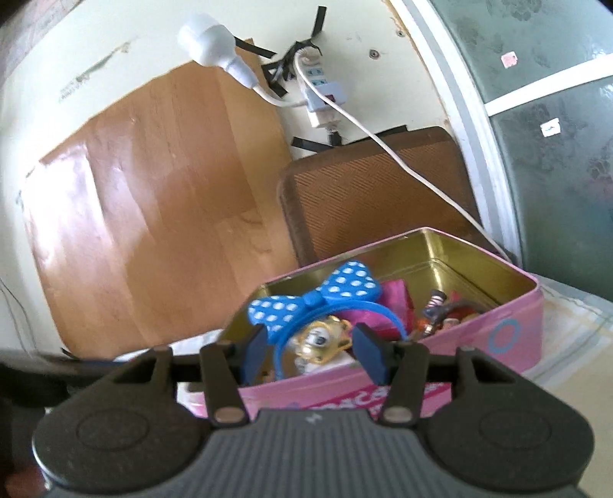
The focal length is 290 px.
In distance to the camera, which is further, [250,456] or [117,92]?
[117,92]

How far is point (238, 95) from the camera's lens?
449mm

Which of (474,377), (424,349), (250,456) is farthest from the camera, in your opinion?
(424,349)

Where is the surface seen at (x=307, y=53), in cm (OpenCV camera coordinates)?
(-1.2, -35.9, 38.9)

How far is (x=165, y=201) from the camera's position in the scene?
48.1cm

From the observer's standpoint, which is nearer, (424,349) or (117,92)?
(424,349)

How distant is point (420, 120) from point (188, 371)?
1.893 feet

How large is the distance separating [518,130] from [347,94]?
31.8 cm

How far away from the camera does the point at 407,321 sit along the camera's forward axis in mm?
282

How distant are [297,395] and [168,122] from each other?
0.53 metres

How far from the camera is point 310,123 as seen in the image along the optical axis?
0.48m

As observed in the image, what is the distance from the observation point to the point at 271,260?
52.9 centimetres

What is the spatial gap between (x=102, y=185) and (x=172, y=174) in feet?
0.60

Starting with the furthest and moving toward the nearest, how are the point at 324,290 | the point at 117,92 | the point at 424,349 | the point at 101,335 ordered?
the point at 101,335
the point at 117,92
the point at 324,290
the point at 424,349

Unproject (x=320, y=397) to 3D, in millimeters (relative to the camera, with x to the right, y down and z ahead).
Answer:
(4, 91, 181)

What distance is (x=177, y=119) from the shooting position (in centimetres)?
45.2

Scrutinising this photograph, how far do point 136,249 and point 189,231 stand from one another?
0.13m

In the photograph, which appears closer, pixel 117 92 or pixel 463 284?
pixel 463 284

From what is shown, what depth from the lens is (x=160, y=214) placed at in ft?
1.59

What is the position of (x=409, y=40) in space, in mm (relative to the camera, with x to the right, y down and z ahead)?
(206, -484, 448)

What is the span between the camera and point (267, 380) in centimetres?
29.0

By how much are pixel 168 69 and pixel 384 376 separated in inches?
25.89

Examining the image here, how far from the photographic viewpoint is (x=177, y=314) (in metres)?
0.54
